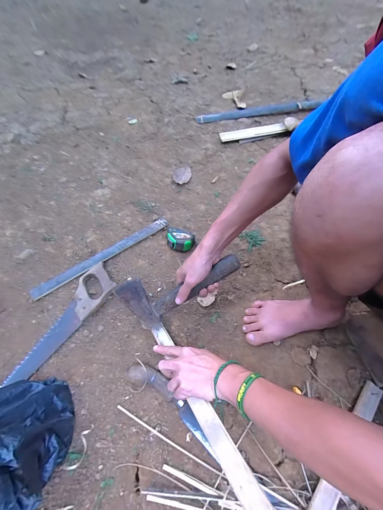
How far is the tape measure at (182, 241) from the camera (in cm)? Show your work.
Endpoints: (166, 240), (195, 240)
True span: about 8.3 cm
Span in pixels = 195 - 166 = 29 px
Focal length: about 220 px
Depth = focal length * true span / span in pixels = 220 * 8.3 / 29 = 63.0 cm
